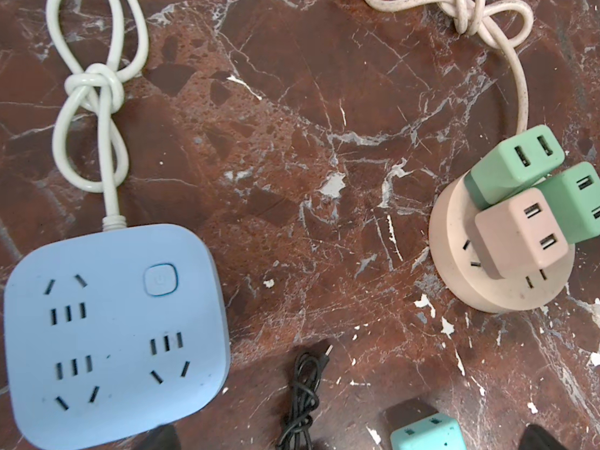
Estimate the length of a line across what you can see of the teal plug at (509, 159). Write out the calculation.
Actual size ≈ 2.9 cm
Endpoints: (500, 141), (524, 188)
Size in pixels = sqrt((524 - 500)^2 + (188 - 141)^2) = 53 px
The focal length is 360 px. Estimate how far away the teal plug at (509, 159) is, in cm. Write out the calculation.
Distance from the camera = focal length * actual size / size in pixels = 360 * 2.9 / 53 = 19.7 cm
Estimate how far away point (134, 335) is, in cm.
18.6
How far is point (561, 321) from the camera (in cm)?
27.9
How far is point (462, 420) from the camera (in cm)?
24.7
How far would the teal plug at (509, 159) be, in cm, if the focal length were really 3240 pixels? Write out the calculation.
Distance from the camera = focal length * actual size / size in pixels = 3240 * 2.9 / 53 = 177.3 cm
